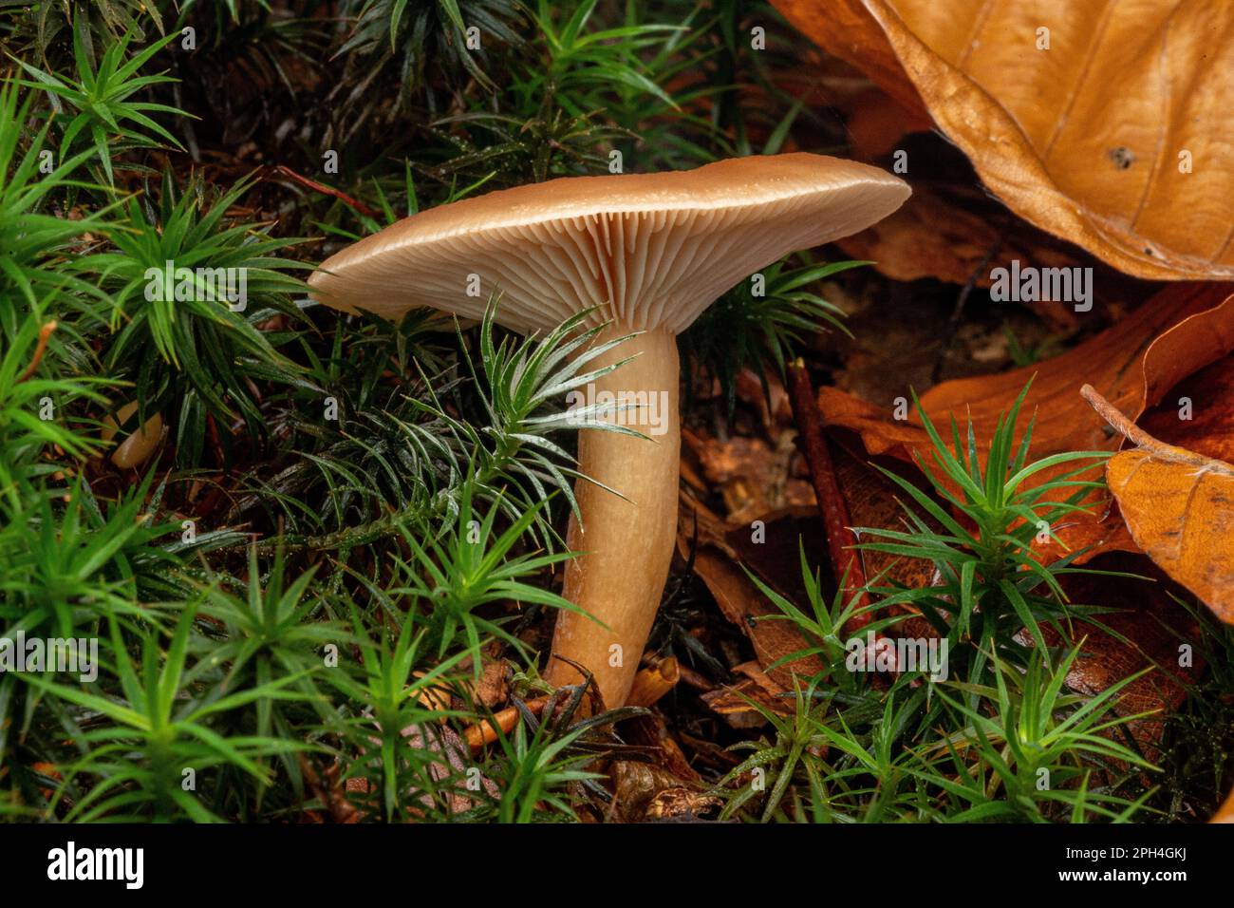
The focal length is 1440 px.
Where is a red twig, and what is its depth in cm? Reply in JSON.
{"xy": [828, 491], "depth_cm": 12.7}
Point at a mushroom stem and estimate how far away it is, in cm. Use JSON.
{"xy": [624, 521], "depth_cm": 12.2}
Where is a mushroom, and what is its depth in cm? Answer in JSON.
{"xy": [629, 292], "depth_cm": 11.9}
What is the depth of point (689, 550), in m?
0.13
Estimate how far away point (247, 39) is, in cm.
13.1
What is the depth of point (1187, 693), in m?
0.11
